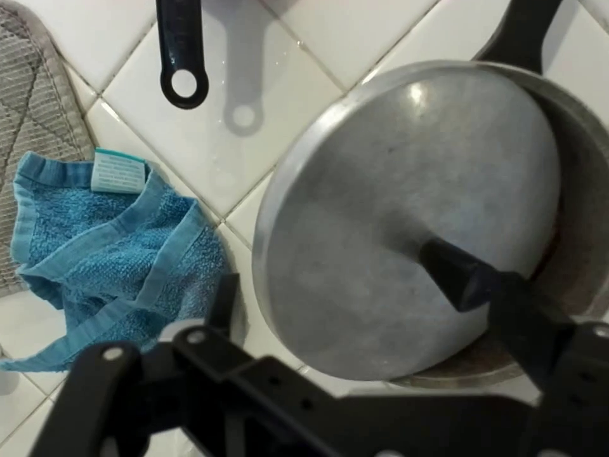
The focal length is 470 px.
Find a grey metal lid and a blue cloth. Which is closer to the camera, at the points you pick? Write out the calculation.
Grey metal lid: pixel (422, 159), depth ≈ 18.8 cm
Blue cloth: pixel (118, 252), depth ≈ 27.7 cm
Depths: 18.8 < 27.7
Answer: grey metal lid
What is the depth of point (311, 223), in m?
0.19
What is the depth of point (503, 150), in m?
0.20
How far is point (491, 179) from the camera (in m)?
0.20
